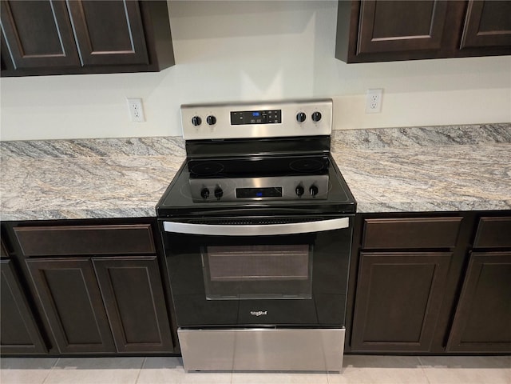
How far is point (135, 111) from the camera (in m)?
1.712
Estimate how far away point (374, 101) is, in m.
1.656
